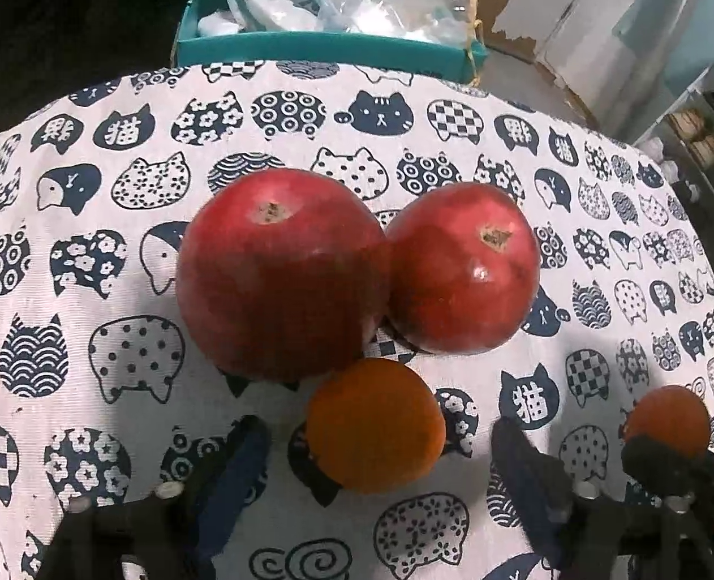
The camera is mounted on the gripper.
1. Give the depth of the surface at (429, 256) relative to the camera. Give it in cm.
Depth: 11.3 cm.
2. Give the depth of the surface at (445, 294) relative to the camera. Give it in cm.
Depth: 11.1 cm.
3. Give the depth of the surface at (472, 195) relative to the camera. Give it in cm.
Depth: 11.9 cm.
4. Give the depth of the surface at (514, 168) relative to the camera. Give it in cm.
Depth: 21.0 cm.
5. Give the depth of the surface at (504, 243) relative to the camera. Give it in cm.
Depth: 11.4 cm.
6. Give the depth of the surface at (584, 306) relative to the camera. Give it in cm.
Depth: 18.8 cm.
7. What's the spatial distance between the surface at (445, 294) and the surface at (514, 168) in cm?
About 15.2 cm, straight-line.
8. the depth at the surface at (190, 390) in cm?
Somewhere near 11.8 cm.
